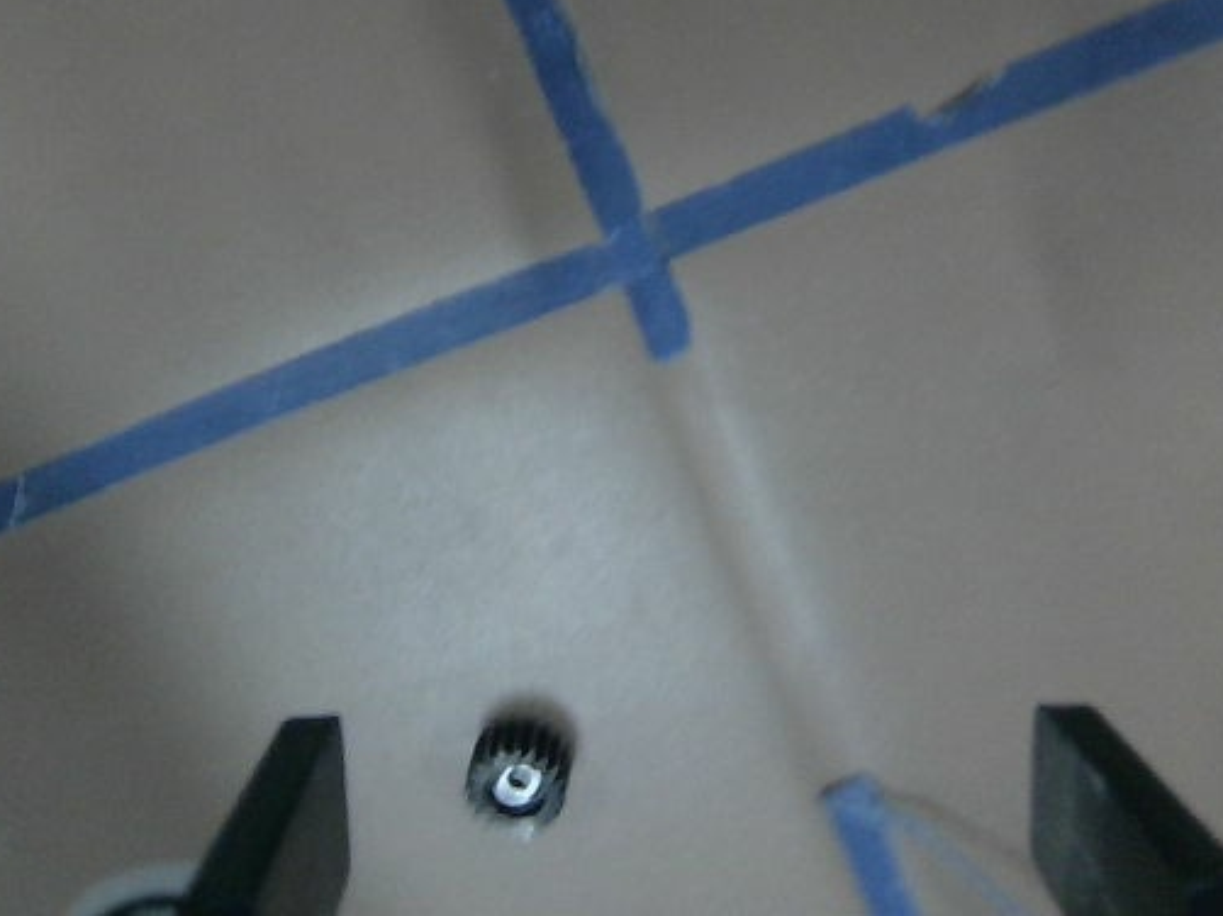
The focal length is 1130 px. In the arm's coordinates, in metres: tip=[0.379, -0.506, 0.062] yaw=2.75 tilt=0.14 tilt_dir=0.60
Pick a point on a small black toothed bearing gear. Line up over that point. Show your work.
Small black toothed bearing gear: at (520, 771)
Where the gripper would land: (683, 537)
Offset right in the image ≈ -0.035 m
Offset up in the image ≈ -0.054 m
Image right, in the arm's axes = (cos(yaw), sin(yaw)) = (cos(2.75), sin(2.75)) = (-0.924, 0.382)
Image up, in the arm's axes = (-sin(yaw), cos(yaw)) = (-0.382, -0.924)
Move = offset right × image right + offset up × image up = -0.035 × (-0.924, 0.382) + (-0.054) × (-0.382, -0.924) = (0.053, 0.037) m
Target = tip + move = (0.379, -0.506) + (0.053, 0.037) = (0.432, -0.469) m
Distance to move = √(0.053² + 0.037²) = 0.065 m
Lined up to begin with (within 0.02 m)? 0.065 ≥ 0.02, so no
